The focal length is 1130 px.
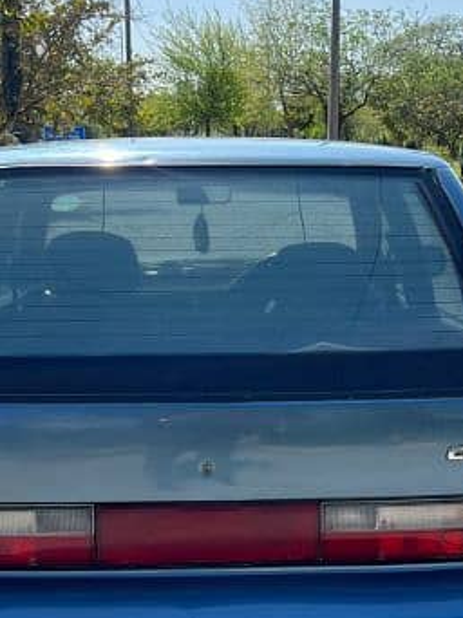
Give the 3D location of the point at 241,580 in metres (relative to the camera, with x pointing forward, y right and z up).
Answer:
(2.40, 0.02, -0.59)

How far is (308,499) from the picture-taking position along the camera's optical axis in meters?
2.40

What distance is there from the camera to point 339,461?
2.39m

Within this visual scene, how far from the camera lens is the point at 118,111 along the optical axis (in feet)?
77.7

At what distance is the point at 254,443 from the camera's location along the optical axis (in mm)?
2376

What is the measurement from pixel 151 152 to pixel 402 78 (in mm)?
47017

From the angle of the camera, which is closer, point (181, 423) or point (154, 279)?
point (181, 423)

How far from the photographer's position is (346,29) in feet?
160

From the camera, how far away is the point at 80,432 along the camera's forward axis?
2.37 meters

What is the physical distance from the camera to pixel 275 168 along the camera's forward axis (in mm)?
3035

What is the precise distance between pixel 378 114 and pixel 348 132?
162 cm

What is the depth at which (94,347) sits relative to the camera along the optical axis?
2555 millimetres

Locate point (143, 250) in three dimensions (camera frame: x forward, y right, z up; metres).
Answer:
(2.94, -0.23, 0.15)

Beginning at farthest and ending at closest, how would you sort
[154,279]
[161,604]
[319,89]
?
[319,89], [154,279], [161,604]

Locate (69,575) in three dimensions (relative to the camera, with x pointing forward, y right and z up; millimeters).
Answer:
(2401, -351, -577)

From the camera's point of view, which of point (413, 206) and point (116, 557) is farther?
point (413, 206)

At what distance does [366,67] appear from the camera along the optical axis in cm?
4914

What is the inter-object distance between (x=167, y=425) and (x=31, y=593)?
0.47 m

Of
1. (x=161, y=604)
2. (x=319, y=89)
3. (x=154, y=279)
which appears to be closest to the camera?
(x=161, y=604)

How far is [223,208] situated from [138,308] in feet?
1.57

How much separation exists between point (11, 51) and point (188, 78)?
28.7m

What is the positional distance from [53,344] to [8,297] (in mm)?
220

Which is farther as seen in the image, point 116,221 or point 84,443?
point 116,221
